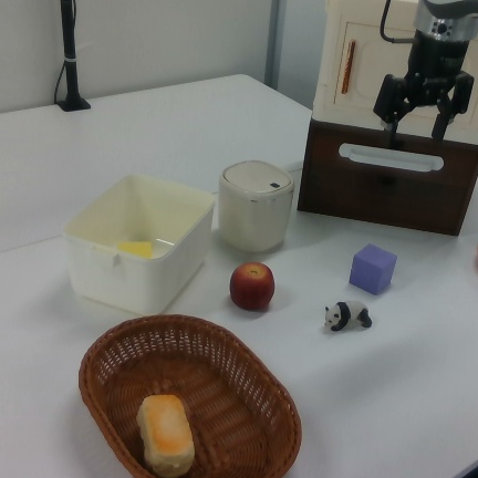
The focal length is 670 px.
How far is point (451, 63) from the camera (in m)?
0.92
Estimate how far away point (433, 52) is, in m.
0.91
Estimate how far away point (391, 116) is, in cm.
97.2
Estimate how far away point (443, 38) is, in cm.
90.5
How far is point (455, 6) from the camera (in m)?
0.75
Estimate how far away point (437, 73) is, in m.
0.93
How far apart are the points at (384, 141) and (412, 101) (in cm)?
7.2
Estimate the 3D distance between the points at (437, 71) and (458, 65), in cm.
3.2
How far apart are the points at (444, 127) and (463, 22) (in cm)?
18.3
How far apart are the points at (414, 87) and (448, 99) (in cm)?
6.4
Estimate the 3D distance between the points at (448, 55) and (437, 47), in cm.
2.0
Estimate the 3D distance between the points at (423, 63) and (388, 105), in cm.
7.2
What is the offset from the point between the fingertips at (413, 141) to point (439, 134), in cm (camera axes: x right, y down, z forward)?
4.2, -1.1, 0.7
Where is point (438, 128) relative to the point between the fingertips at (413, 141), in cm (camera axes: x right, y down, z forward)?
4.1, -2.0, 0.7
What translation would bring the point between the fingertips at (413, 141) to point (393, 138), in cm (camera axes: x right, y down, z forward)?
-3.7, 0.2, -3.3
